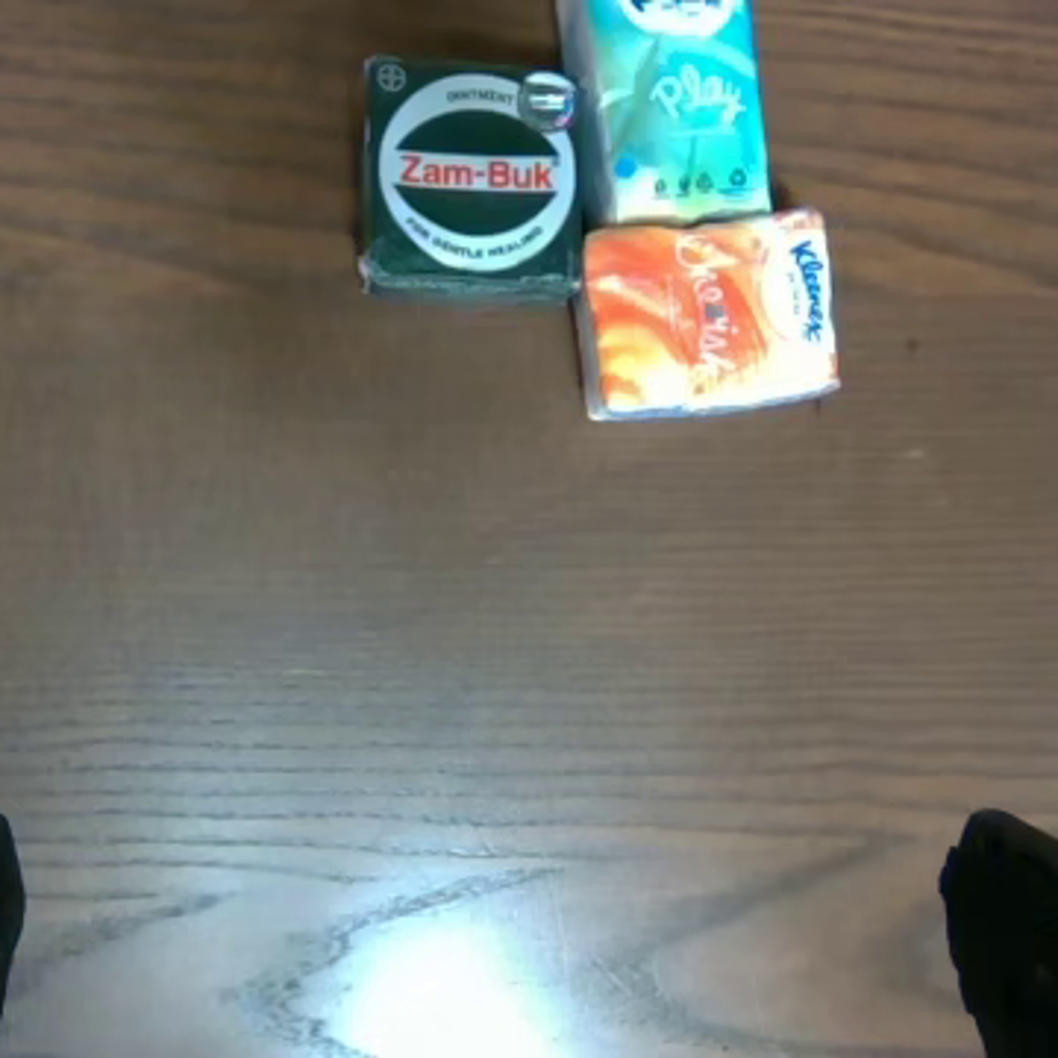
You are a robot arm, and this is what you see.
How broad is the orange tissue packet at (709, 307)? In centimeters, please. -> ~7.3 centimetres
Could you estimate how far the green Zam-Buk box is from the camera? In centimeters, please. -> ~27.0 centimetres
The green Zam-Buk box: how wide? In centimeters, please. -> ~5.9 centimetres
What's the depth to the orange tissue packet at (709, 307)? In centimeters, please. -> ~27.3 centimetres
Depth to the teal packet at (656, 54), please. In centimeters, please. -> ~26.7 centimetres
